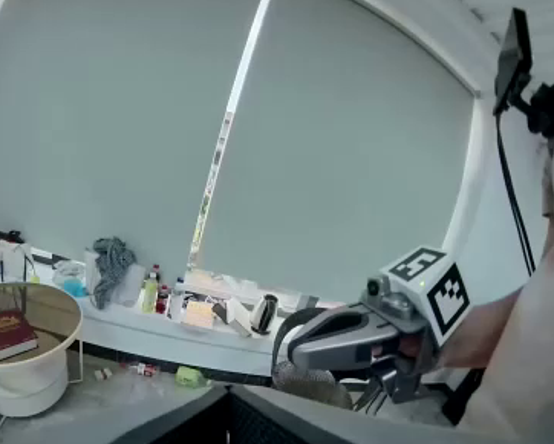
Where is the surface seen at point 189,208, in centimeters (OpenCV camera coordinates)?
(-44.9, -7.8, 114.8)

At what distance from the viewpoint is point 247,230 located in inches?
48.75

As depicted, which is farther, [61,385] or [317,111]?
[317,111]

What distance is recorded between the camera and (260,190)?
1.230 metres

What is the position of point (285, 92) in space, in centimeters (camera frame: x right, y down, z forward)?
(5.9, -68.1, 119.9)

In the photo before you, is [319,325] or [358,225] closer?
[319,325]

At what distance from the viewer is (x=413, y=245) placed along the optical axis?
59.05 inches

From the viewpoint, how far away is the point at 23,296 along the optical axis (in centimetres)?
72.9

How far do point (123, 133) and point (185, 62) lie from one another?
490 mm

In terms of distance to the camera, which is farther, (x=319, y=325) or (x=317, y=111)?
(x=317, y=111)

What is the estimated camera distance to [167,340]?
3.407ft

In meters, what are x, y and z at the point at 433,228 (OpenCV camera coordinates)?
(1.092, 0.008, 1.524)

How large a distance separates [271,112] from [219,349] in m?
1.306

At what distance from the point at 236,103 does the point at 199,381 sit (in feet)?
5.080

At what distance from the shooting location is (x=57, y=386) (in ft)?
1.805

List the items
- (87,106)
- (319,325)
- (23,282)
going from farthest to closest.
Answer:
1. (87,106)
2. (23,282)
3. (319,325)

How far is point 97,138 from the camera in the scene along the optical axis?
0.992m

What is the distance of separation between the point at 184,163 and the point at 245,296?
2.770 ft

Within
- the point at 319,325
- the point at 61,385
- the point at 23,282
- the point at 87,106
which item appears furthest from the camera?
the point at 87,106

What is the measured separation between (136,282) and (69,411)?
73.1cm

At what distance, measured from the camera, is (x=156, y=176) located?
3.578 feet

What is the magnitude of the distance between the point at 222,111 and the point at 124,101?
0.510 meters

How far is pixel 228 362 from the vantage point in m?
1.134
